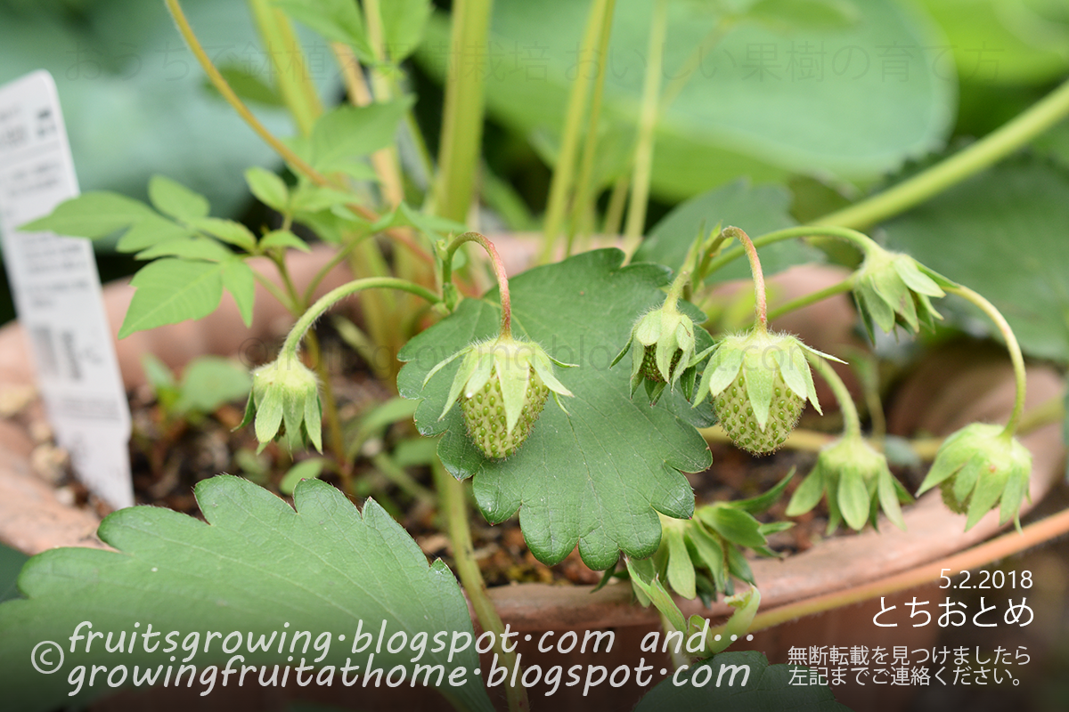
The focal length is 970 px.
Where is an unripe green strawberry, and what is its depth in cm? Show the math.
Pixel: (501, 392)
Opposite edges: (476, 445), (527, 342)
Span in the image = sqrt((527 - 476)**2 + (445 - 342)**2) = 115 px
Actual span ~ 2.1 cm
Distance from the camera = focal length * actual span / span in the image = 970 * 2.1 / 115 = 17.7 cm
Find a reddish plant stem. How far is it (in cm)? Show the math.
Pixel: (496, 271)
Opposite edges: (458, 237), (511, 335)
Span in the image = sqrt((511 - 458)**2 + (335 - 237)**2) = 111 px
Actual span ~ 2.1 cm
Distance from the camera = focal length * actual span / span in the image = 970 * 2.1 / 111 = 18.4 cm
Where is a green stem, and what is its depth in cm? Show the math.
Pixel: (793, 234)
Opposite edges: (704, 271), (868, 236)
Span in the image = sqrt((868 - 704)**2 + (271 - 236)**2) = 168 px
Actual span ~ 3.3 cm
Distance from the camera = focal length * actual span / span in the image = 970 * 3.3 / 168 = 19.1 cm
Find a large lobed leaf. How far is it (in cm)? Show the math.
Pixel: (599, 432)
Opposite edges: (519, 276), (631, 555)
Span in the image = sqrt((631 - 519)**2 + (555 - 276)**2) = 301 px
Actual span ~ 5.7 cm
Distance from the camera = focal length * actual span / span in the image = 970 * 5.7 / 301 = 18.4 cm
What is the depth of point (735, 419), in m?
0.174
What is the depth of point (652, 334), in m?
0.174
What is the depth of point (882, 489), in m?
0.208
